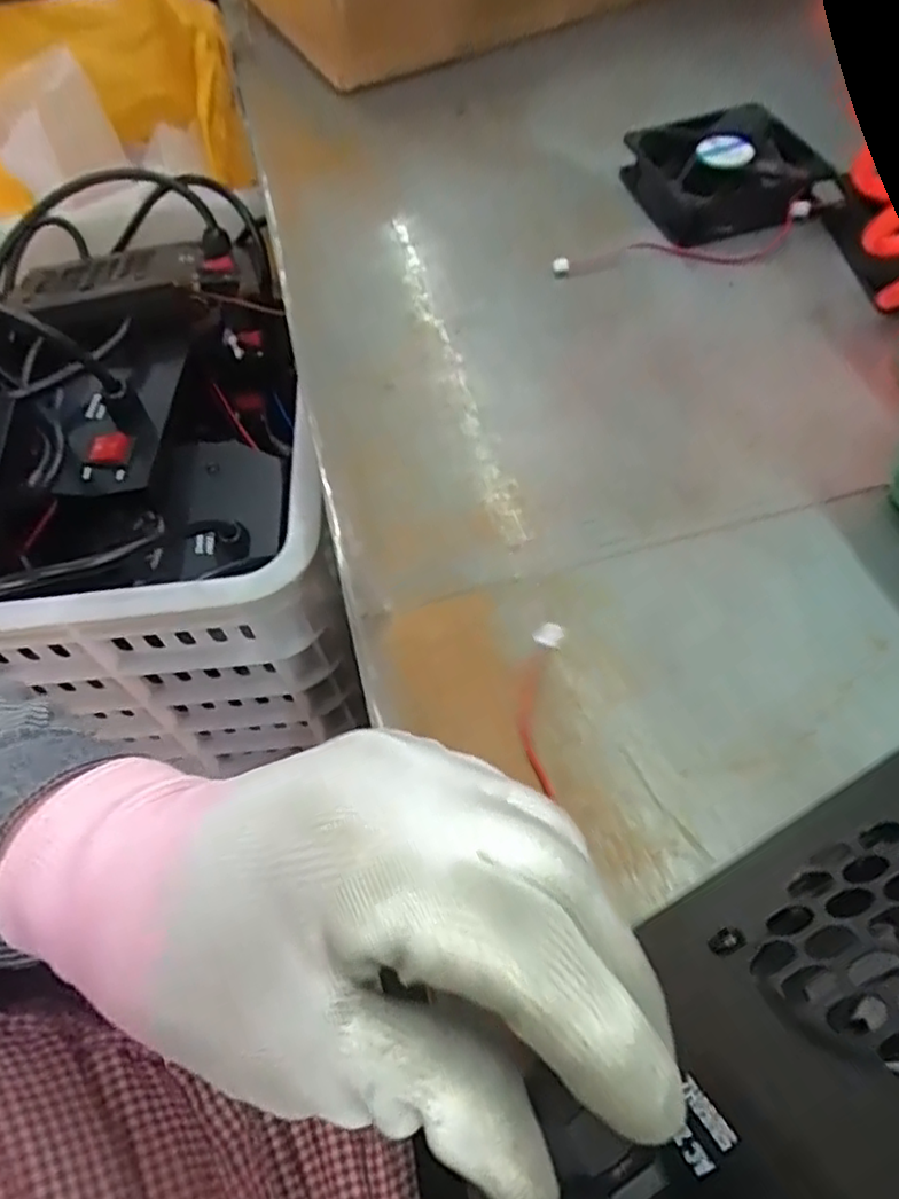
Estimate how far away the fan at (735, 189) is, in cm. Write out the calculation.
Edges: (633, 197), (816, 151)
Real size ≈ 11.0 cm
Apparent size = √((816 − 633)² + (197 − 151)²) = 189 px
Focal length ≈ 750 px
Depth = focal length × real size ÷ apparent size = 750 × 11.0 ÷ 189 = 43.7 cm
